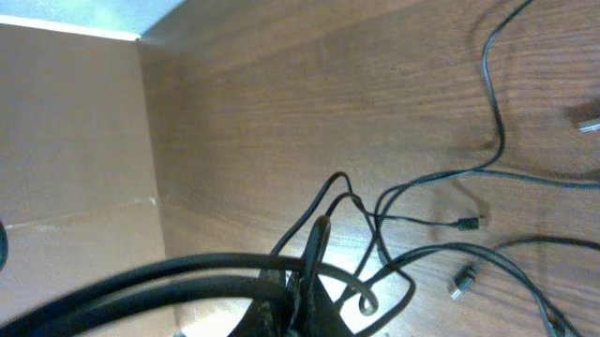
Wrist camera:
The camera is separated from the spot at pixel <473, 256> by 0.271 m.
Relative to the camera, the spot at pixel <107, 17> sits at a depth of 0.642 m.
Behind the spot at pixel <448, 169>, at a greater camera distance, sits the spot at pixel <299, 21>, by 0.105 m.
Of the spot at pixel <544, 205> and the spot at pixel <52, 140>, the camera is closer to the spot at pixel <544, 205>.
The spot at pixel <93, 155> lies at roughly 0.724 m from the camera.
